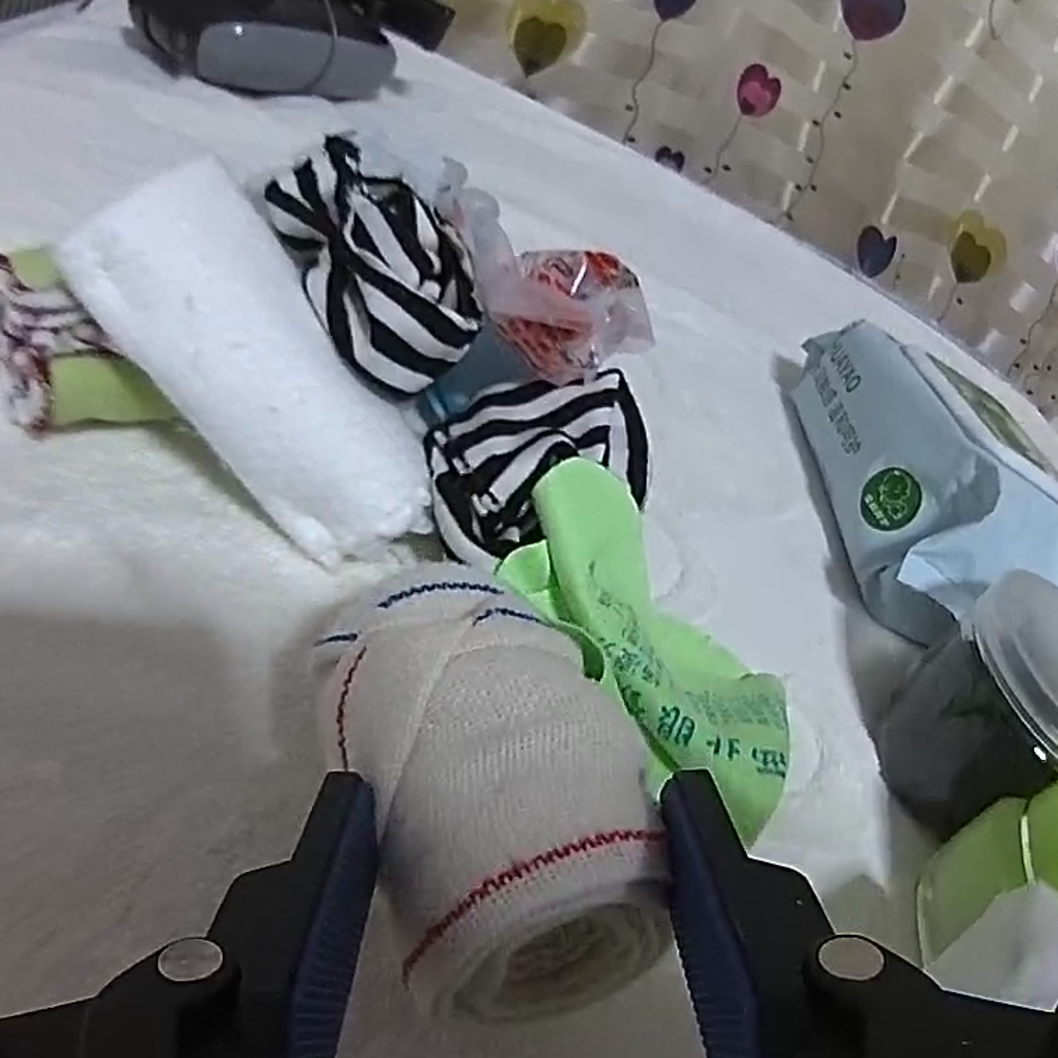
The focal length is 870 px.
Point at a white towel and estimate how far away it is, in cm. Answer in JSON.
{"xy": [191, 286], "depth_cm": 16.4}
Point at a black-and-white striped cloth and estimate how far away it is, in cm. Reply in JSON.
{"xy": [392, 279], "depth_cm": 17.9}
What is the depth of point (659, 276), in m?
0.41
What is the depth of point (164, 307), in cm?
16.3
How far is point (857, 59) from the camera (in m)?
0.64
